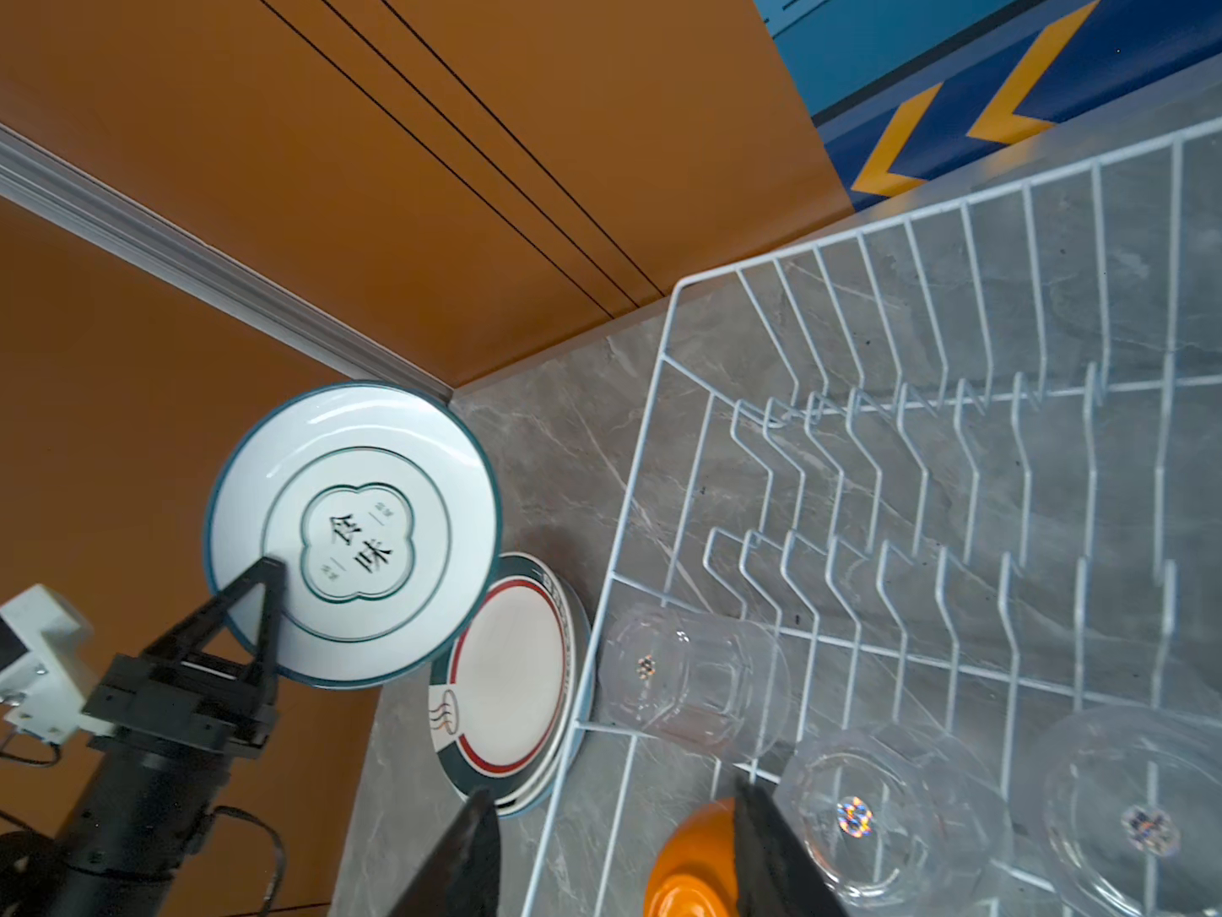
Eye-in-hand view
In a per-half count of items, which half's total, right or left, does the plate at pixel x=356, y=487 add to?
left
If the hand sits mid-frame, which side of it, left or right, has less room to spare because of the plate at pixel x=356, y=487?
left
